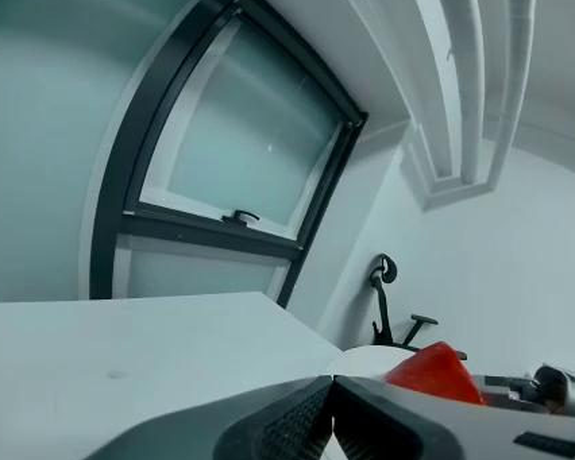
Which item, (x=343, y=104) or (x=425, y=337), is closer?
(x=343, y=104)

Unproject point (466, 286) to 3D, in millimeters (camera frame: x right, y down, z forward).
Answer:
(1370, 385, 1156)

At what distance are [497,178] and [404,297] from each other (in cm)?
122.7

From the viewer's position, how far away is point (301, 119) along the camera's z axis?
933 millimetres

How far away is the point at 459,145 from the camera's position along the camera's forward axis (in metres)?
1.234

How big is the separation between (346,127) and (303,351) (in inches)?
43.46

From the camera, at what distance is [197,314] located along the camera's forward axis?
0.492 meters

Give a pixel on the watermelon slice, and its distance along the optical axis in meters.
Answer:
(435, 374), 0.088 meters

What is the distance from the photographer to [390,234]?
4.193ft

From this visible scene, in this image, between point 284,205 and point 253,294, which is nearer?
point 253,294

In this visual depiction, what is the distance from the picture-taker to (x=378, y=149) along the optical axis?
969 mm

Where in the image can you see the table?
(111, 337)

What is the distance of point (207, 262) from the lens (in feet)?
2.855

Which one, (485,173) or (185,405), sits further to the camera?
(485,173)

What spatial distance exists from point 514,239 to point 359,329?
1493mm

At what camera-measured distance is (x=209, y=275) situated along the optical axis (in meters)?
0.896

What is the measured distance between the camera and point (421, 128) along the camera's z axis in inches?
43.43

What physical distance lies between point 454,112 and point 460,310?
1.433 meters

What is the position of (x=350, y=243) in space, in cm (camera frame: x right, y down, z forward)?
(30.0, 6.0, 95.0)
